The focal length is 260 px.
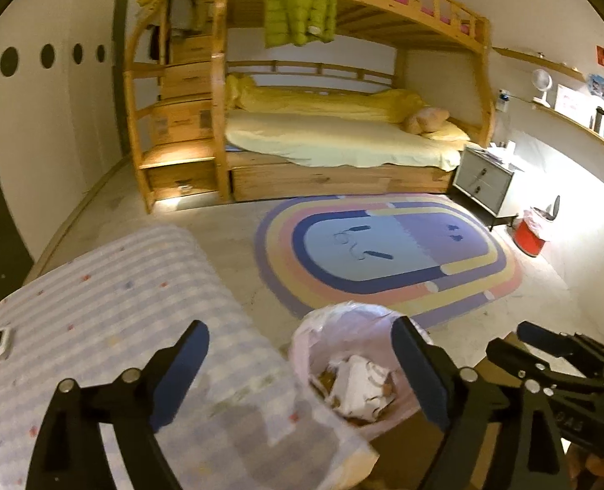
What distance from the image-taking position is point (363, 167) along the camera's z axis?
136.8cm

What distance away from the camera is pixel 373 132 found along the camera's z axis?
60.32 inches

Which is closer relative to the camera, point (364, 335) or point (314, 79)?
point (364, 335)

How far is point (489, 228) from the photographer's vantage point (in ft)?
4.401

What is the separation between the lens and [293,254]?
1.018m

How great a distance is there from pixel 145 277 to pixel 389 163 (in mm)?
1412

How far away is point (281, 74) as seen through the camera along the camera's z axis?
83.37 inches

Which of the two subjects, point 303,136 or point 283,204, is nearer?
point 303,136

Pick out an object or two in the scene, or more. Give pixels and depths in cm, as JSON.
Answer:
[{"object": "checked cloth", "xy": [104, 307], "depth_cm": 25.7}, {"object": "striped oval rug", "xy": [382, 249], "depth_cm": 108.1}, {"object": "white plastic bag", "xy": [320, 341], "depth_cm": 45.6}]

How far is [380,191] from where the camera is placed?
1.499 m

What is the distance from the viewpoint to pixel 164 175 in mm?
1254

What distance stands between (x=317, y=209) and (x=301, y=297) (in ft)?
1.968

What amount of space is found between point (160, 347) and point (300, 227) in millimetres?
971

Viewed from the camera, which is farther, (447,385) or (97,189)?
(97,189)

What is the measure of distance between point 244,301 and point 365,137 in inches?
44.51

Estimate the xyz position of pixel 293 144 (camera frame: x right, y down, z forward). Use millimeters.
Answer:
(-41, -491, 1184)

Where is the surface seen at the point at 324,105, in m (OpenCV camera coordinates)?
(0.197, -1.214, 1.980)

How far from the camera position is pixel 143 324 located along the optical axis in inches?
9.78
